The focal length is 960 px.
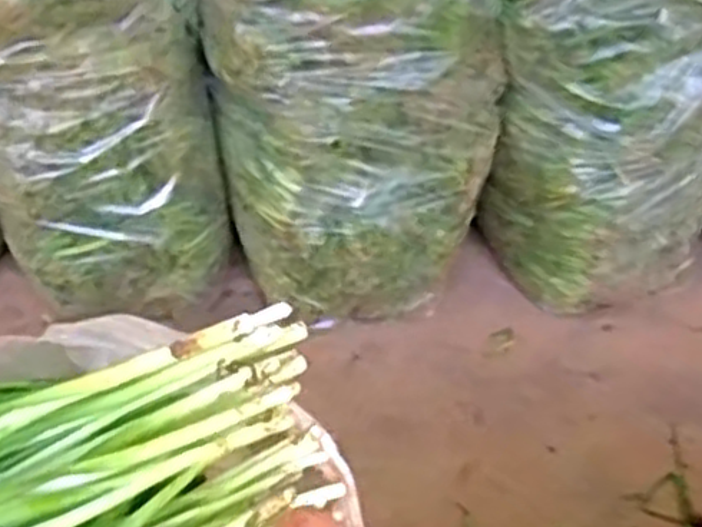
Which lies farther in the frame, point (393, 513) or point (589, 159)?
point (589, 159)

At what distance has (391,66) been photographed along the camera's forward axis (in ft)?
3.72

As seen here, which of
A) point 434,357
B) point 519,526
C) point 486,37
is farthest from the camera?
point 434,357

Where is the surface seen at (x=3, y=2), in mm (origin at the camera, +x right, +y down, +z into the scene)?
(-368, -277, 992)

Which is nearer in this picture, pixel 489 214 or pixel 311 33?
pixel 311 33

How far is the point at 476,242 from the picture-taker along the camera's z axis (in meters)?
1.39

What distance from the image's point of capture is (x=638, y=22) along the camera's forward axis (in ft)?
3.65

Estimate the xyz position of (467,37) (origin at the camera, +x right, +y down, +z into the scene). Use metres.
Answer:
(0.138, -0.268, 1.138)

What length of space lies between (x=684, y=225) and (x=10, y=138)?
846 millimetres

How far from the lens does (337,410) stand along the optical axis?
3.811 ft

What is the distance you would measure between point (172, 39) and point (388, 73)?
0.26m

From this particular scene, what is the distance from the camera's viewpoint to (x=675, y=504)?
104.5 cm

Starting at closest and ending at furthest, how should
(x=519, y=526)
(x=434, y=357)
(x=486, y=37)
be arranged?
(x=519, y=526)
(x=486, y=37)
(x=434, y=357)

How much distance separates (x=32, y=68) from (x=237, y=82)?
9.37 inches

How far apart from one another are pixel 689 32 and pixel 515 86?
0.21 metres

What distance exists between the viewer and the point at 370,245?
3.902 ft

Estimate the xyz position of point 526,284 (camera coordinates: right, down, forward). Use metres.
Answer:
(0.237, 0.028, 1.315)

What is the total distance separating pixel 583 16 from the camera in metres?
1.08

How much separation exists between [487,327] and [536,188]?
202mm

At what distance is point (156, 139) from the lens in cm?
113.0

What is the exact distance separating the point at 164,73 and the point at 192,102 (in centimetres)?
7.4

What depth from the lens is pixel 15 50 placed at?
1018 mm

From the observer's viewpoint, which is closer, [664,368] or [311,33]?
[311,33]
